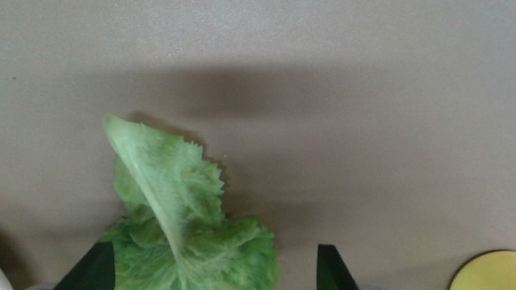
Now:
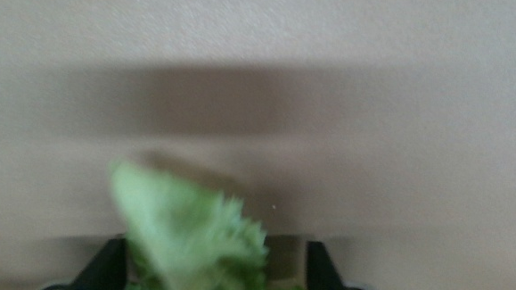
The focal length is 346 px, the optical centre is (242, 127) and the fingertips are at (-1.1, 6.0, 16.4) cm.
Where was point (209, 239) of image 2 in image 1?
[178, 171]
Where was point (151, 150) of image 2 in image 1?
[136, 112]
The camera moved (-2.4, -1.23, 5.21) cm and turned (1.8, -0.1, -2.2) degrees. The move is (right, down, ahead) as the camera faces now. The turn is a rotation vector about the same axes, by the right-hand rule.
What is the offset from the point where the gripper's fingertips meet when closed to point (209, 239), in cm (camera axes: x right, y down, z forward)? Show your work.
Match in image 1: (178, 171)
Lens distortion: small
With the camera's turn undone = (178, 171) rotated by (-1.8, 0.1, 2.2) degrees = (176, 180)
Parallax in y = 180 − 239 = -59 px
Pixels from centre = 180 − 127 = 53 px
Depth = (focal length × move down − pixels from centre × move ahead) ÷ parallax = (346 × (-1.23) − 53 × 5.21) ÷ (-59) = (-425.58 − 276.13) ÷ (-59) = -701.71 ÷ (-59) = 11.9 cm
Right of the camera = (x − centre x) × depth ÷ focal length = (209 − 242) × 11.9 ÷ 346 = -1.1 cm
Down from the camera = (y − centre y) × depth ÷ focal length = (239 − 127) × 11.9 ÷ 346 = 3.9 cm
Offset = (right, down, depth) − fingertips = (-1.1, 3.9, 11.9) − (-1.1, 6.0, 16.4) = (0.0, -2.1, -4.5) cm
Would closing now pinch that exact spot? no
